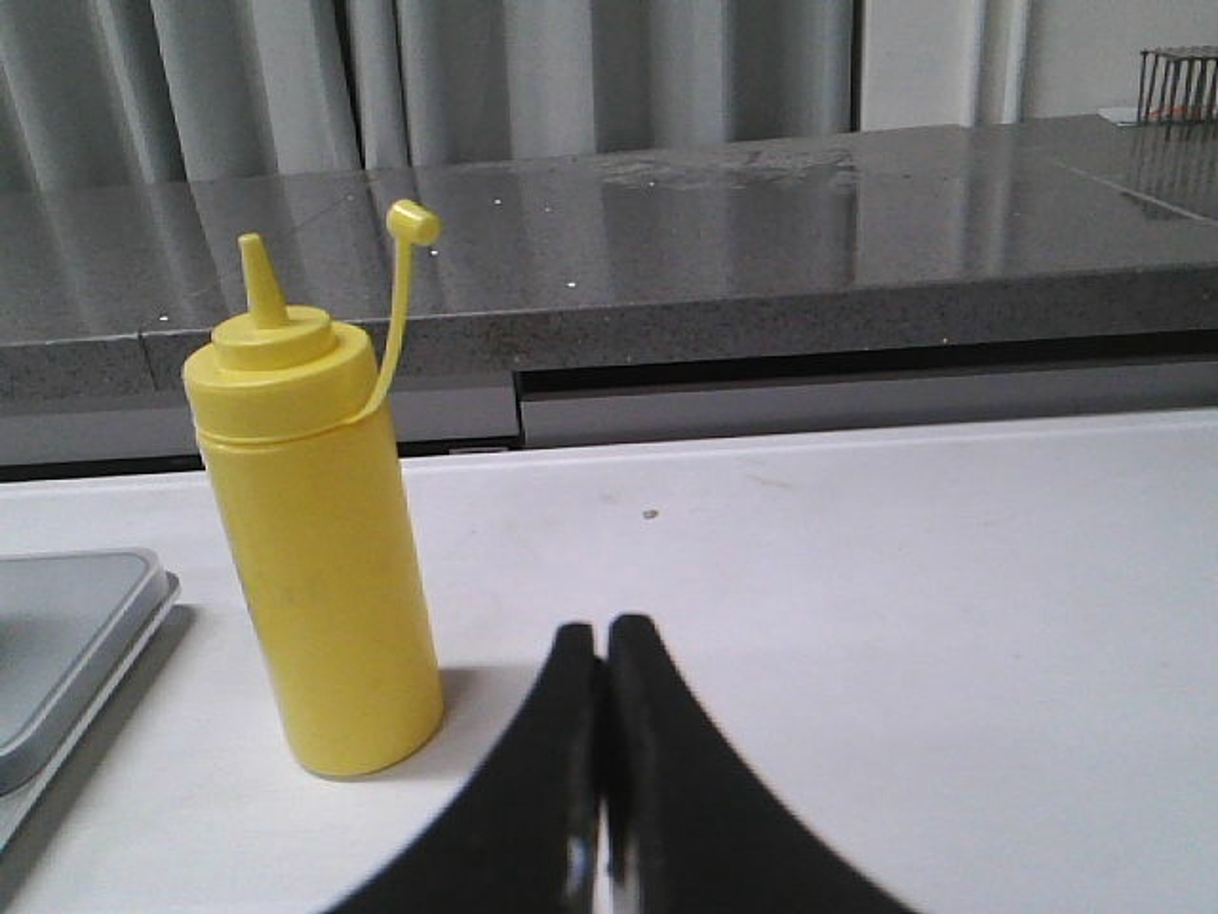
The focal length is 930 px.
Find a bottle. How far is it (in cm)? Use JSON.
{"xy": [286, 389], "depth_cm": 29.2}
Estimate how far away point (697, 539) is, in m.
0.496
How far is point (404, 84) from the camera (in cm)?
110.5
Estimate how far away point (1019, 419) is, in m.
0.597
